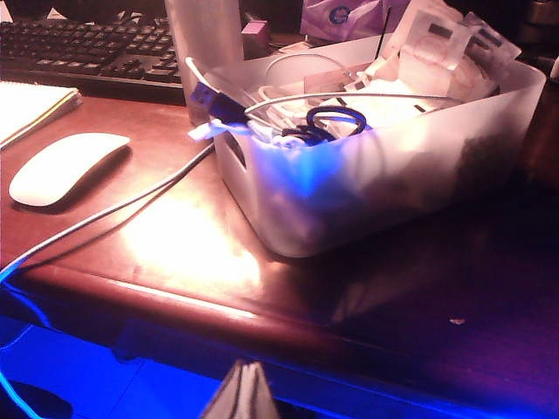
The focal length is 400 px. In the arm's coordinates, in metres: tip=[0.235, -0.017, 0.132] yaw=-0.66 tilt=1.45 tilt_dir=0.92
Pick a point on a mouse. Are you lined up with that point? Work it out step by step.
Mouse: pixel (65, 167)
Going straight down, the gripper lands: below the image
Gap right in the image ≈ -0.190 m
Gap up in the image ≈ 0.243 m
Image right, in the arm's axes = (cos(yaw), sin(yaw)) = (cos(-0.66), sin(-0.66)) = (0.790, -0.613)
Image up, in the arm's axes = (-sin(yaw), cos(yaw)) = (0.613, 0.790)
Move = gap right × image right + gap up × image up = -0.190 × (0.790, -0.613) + 0.243 × (0.613, 0.790) = (-0.001, 0.308) m
Goal = tip + move = (0.235, -0.017) + (-0.001, 0.308) = (0.234, 0.291) m
Distance to move = √((-0.001)² + 0.308²) = 0.308 m
Lined up (within 0.02 m)? 0.308 ≥ 0.02, so no
